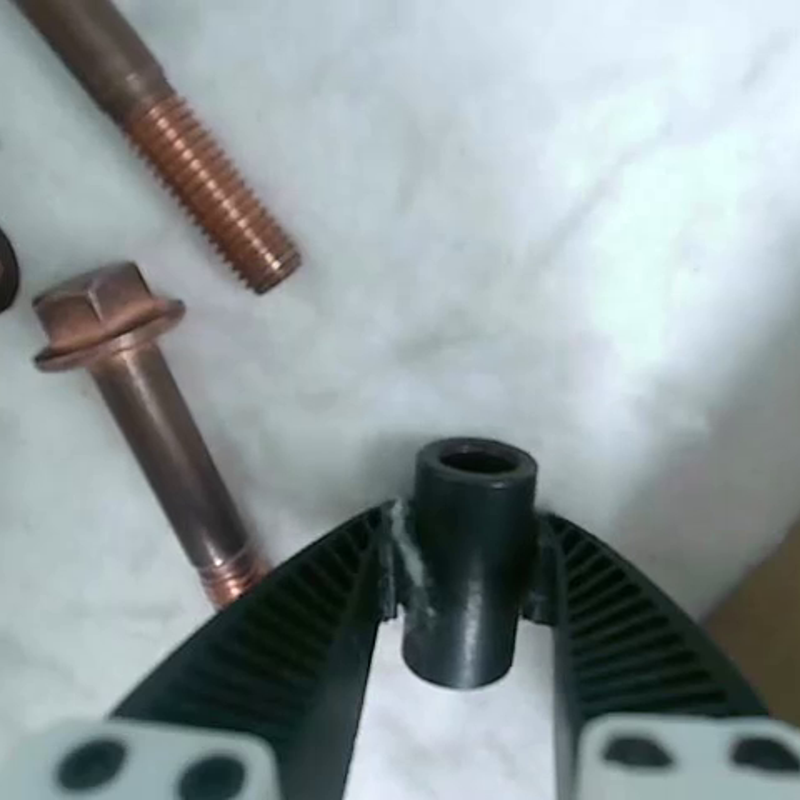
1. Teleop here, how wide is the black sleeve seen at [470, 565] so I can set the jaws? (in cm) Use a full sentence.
From the image, the width of the black sleeve seen at [470, 565] is estimated at 2.8 cm.
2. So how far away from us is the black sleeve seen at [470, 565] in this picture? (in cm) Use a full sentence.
The range from the camera to the black sleeve seen at [470, 565] is 11.9 cm.
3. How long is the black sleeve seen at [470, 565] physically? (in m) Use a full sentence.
Judging from the image, the black sleeve seen at [470, 565] is about 0.042 m long.
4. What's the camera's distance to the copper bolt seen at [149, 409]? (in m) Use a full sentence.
In camera coordinates, the copper bolt seen at [149, 409] has a depth of 0.123 m.
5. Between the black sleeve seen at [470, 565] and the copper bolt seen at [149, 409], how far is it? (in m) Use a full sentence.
The 3D distance between the copper bolt seen at [149, 409] and the black sleeve seen at [470, 565] comes to 0.058 m.
